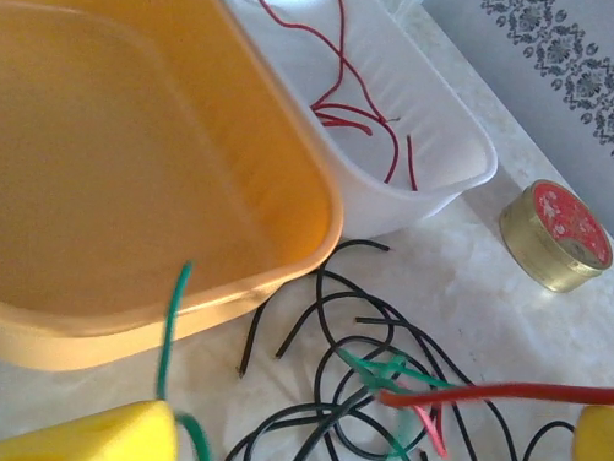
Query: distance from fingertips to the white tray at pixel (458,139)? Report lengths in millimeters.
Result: 314 mm
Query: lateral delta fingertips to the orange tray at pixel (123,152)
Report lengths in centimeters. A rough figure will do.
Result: 14 cm left
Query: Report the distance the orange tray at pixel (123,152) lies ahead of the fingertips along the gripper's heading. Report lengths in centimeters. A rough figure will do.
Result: 19 cm
